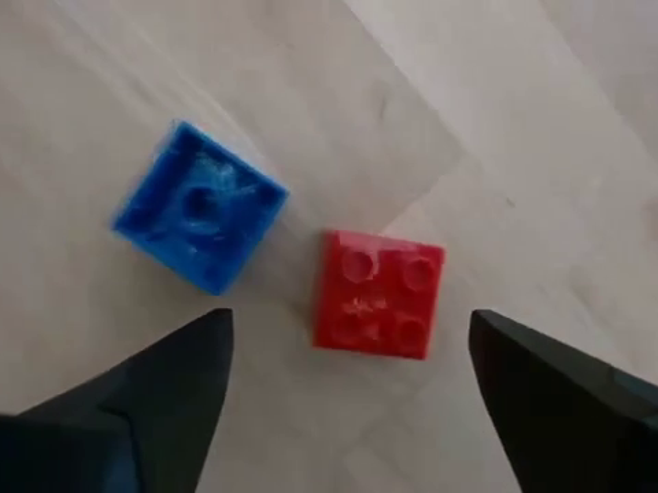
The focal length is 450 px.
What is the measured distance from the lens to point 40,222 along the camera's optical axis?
124mm

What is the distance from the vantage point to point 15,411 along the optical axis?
0.417 feet

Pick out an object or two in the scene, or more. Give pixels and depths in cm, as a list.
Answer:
- blue block (199, 207): 11.1 cm
- red block (379, 296): 11.8 cm

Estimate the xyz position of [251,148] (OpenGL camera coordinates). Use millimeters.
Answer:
(-23, 29, -131)

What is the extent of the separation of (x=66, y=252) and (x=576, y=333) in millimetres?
161

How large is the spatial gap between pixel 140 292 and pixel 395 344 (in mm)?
75

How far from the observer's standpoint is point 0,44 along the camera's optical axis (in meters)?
0.120

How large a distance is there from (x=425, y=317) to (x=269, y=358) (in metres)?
0.049

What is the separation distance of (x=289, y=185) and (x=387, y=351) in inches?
2.18

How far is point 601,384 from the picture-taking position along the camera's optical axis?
0.228 feet

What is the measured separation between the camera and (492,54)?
0.138m

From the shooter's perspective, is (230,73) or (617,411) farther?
(230,73)

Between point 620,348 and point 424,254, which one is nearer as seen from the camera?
point 424,254

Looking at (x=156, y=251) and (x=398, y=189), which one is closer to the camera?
(x=156, y=251)

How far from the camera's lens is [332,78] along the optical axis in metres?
0.132

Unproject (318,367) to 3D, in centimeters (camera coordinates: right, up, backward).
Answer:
(-0.3, -3.7, -13.7)

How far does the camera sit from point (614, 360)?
0.149 metres

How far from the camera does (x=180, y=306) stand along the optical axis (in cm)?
13.1
